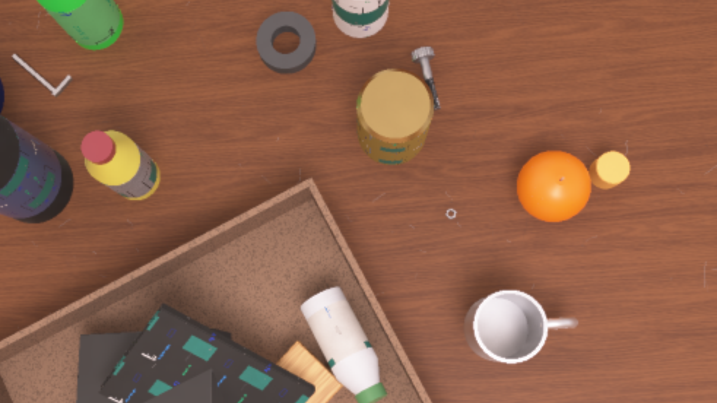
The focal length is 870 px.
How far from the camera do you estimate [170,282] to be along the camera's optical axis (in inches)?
36.47

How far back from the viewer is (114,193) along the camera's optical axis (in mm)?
946

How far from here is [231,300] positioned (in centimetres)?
92.3

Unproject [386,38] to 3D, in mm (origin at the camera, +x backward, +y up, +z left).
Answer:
(-973, 179, -29)

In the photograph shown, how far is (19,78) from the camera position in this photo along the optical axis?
96.8 cm

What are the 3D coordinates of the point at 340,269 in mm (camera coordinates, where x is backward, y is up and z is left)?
(-928, -72, 19)

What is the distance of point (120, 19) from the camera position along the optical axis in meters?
0.967

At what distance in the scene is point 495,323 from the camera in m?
0.917

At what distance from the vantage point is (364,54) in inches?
38.20

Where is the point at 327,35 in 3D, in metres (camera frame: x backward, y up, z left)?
(-0.974, 0.183, 0.035)

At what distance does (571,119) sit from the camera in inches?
37.69

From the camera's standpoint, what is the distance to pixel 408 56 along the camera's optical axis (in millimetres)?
970

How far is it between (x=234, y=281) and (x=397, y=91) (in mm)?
267
